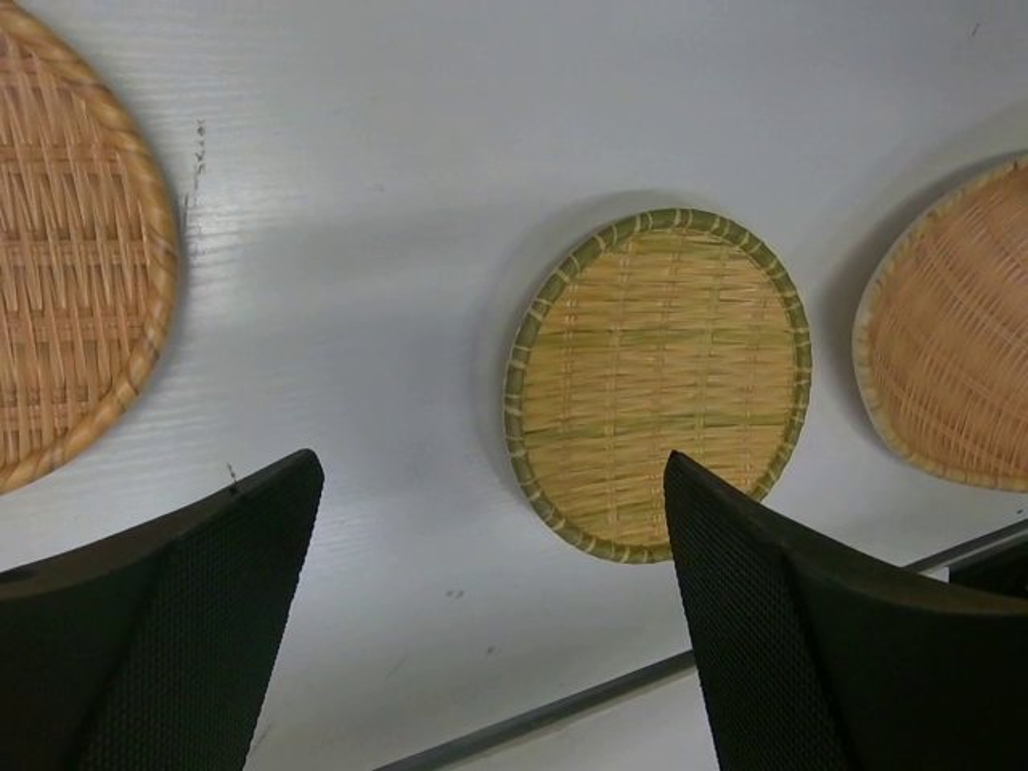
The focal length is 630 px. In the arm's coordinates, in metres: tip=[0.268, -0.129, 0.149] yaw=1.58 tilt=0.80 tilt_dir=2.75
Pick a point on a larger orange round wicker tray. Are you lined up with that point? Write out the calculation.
Larger orange round wicker tray: at (87, 217)
Spot straight below the gripper: (380, 381)
Gap right in the picture ≈ -0.101 m
Gap up in the picture ≈ 0.064 m
Picture right, in the arm's axes = (cos(yaw), sin(yaw)) = (cos(1.58), sin(1.58)) = (-0.009, 1.000)
Picture up, in the arm's axes = (-sin(yaw), cos(yaw)) = (-1.000, -0.009)
Move = gap right × picture right + gap up × picture up = -0.101 × (-0.009, 1.000) + 0.064 × (-1.000, -0.009) = (-0.063, -0.102) m
Goal = tip + move = (0.268, -0.129) + (-0.063, -0.102) = (0.205, -0.231) m
Distance to move = √((-0.063)² + (-0.102)²) = 0.120 m
Lined up (within 0.02 m)? 0.120 ≥ 0.02, so no
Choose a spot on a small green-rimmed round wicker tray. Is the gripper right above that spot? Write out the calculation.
Small green-rimmed round wicker tray: at (662, 344)
Spot straight below the gripper: (380, 381)
Gap right in the picture ≈ 0.139 m
Gap up in the picture ≈ 0.013 m
Picture right, in the arm's axes = (cos(yaw), sin(yaw)) = (cos(1.58), sin(1.58)) = (-0.009, 1.000)
Picture up, in the arm's axes = (-sin(yaw), cos(yaw)) = (-1.000, -0.009)
Move = gap right × picture right + gap up × picture up = 0.139 × (-0.009, 1.000) + 0.013 × (-1.000, -0.009) = (-0.014, 0.139) m
Goal = tip + move = (0.268, -0.129) + (-0.014, 0.139) = (0.254, 0.010) m
Distance to move = √((-0.014)² + 0.139²) = 0.140 m
Lined up (within 0.02 m)? 0.140 ≥ 0.02, so no
